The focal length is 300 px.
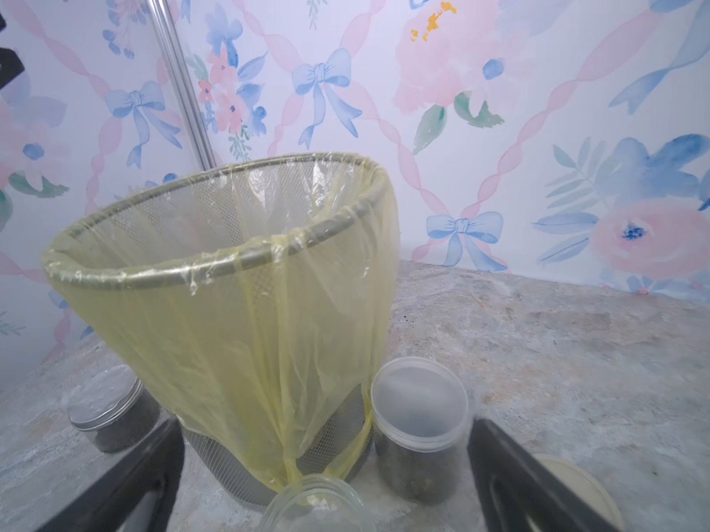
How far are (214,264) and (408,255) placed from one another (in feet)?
1.99

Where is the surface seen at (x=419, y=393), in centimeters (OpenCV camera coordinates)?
(5.8, 11.1, 28.2)

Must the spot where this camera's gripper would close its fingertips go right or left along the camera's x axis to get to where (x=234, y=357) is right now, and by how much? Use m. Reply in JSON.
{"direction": "left", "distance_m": 0.061}

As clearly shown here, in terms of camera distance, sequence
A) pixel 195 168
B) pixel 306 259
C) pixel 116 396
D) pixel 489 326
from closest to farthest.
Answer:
1. pixel 306 259
2. pixel 116 396
3. pixel 489 326
4. pixel 195 168

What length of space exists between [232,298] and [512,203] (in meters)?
0.57

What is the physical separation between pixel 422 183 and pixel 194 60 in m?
0.63

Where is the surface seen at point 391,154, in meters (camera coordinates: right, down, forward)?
(0.073, -0.218, 0.629)

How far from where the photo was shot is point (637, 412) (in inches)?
13.93

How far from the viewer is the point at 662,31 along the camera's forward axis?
1.351ft

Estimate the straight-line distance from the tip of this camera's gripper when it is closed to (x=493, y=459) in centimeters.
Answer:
4.6

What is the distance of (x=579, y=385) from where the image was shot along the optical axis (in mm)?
387

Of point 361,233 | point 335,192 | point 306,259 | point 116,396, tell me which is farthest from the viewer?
point 116,396

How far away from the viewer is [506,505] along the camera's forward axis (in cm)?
8.4

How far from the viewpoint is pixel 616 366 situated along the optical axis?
1.325 ft

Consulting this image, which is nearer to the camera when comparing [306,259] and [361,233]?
[306,259]

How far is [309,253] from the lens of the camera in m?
0.16

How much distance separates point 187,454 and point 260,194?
1.011 feet

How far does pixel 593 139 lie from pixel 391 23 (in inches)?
14.74

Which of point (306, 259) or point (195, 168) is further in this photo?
point (195, 168)

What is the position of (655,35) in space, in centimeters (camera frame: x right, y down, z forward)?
(38.6, -27.8, 41.6)

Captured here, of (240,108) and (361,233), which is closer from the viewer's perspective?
(361,233)

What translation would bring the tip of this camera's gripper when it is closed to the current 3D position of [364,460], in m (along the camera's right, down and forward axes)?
(0.016, 0.150, 0.236)

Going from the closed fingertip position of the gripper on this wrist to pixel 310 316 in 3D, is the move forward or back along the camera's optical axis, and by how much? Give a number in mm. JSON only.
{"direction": "forward", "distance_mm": 71}

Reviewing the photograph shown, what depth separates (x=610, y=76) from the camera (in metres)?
0.45

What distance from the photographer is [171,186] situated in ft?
1.06

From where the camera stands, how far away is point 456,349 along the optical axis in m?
0.45

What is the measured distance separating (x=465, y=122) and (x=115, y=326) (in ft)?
1.90
